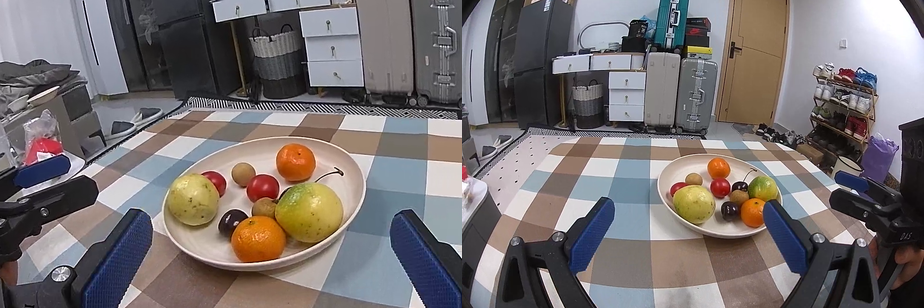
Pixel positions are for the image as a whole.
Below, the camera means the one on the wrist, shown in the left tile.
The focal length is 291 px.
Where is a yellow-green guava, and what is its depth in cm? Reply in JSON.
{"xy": [192, 199], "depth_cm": 28.6}
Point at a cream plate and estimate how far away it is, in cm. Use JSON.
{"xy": [355, 179], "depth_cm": 31.6}
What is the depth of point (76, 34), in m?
3.257
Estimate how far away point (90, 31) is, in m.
3.202
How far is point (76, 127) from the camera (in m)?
1.776
